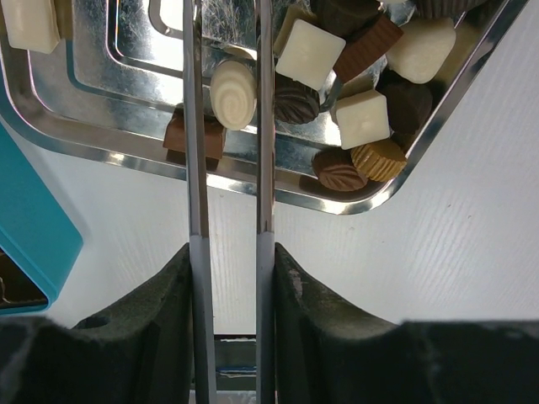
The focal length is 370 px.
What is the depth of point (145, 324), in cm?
6.9
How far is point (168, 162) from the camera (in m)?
0.235
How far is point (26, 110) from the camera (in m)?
0.219
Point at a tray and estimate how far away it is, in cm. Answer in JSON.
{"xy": [89, 97], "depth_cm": 21.9}
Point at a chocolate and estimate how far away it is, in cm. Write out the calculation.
Position in the image: (340, 177)
Edges: (323, 150), (350, 190)
Size in pixels = √((350 − 323)² + (190 − 150)²) = 48 px
Real size ≈ 3.1 cm
Distance = focal length × real size / size in pixels = 370 × 3.1 / 48 = 23.9 cm
